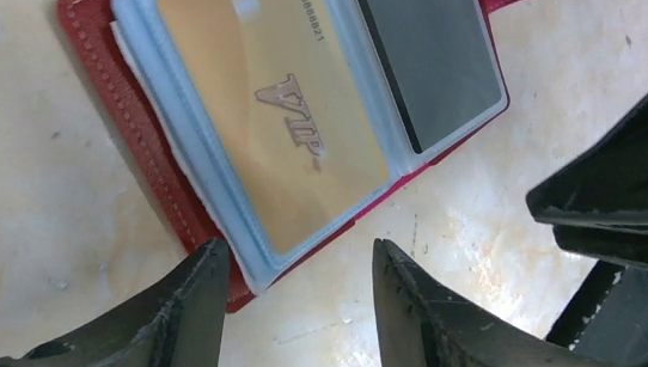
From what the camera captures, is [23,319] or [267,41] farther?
[267,41]

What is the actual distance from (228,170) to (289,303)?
5.5cm

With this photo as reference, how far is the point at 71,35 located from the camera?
13.2 centimetres

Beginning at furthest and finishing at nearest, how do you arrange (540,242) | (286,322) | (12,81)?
(540,242) > (286,322) > (12,81)

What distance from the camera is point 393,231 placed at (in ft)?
0.672

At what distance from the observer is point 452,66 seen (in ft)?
0.676

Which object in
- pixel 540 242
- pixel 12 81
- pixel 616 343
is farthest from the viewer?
pixel 616 343

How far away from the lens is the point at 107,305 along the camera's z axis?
0.473 ft

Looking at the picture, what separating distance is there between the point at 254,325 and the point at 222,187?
0.050m

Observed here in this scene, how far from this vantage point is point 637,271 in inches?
12.33

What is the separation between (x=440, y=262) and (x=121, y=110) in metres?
0.144

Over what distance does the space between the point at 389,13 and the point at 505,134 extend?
0.295 feet

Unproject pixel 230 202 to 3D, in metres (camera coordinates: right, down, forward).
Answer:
(-0.029, 0.006, 0.155)

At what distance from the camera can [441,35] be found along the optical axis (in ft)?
0.661

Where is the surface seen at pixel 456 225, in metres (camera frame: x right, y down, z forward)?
(0.056, 0.018, 0.226)

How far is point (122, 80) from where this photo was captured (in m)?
0.138

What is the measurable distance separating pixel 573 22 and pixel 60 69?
0.244 meters

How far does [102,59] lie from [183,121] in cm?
2.7

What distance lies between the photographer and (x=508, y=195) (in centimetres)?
24.5

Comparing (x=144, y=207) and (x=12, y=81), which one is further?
(x=144, y=207)

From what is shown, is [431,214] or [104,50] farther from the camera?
[431,214]

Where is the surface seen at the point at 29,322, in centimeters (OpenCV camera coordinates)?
(-7.9, 3.7, 13.3)

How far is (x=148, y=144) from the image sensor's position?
0.468 ft
